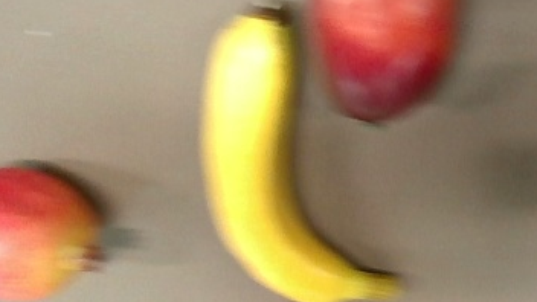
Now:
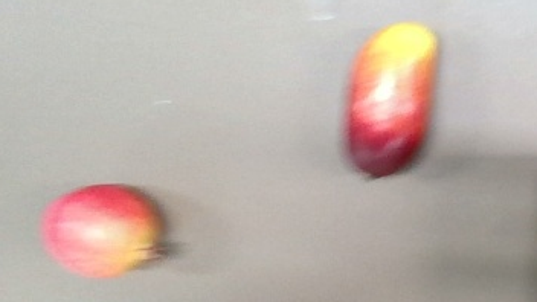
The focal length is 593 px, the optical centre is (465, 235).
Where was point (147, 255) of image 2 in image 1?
[85, 263]
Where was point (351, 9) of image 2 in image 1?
out of view
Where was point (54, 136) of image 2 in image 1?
out of view
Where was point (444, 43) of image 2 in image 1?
out of view
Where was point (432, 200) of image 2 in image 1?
[474, 137]
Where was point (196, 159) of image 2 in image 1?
[114, 115]
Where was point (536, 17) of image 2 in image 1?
out of view
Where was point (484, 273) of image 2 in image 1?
out of view
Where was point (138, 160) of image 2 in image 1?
[35, 126]
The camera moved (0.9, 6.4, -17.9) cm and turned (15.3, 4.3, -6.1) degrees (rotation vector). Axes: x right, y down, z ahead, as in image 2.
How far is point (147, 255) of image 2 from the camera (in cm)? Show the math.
Same point in image 1: (85, 263)
Lens distortion: small
With the camera's turn undone = (85, 263) rotated by (-15.3, -4.3, 6.1) degrees = (-9, 385)
Shift in x = -9 - 147 = -156 px
Pixels from centre = -9 - 465 = -474 px
Depth = (focal length * move right - pixels from centre * move ahead) / shift = (593 * 0.9 - (-474) * (-17.9)) / (-156) = (533.7 - 8484.6) / (-156) = -7950.9 / (-156) = 51.0 cm
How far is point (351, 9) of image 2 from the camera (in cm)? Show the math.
Same point in image 1: out of view, so can't triangulate
Depth: about 47.0 cm
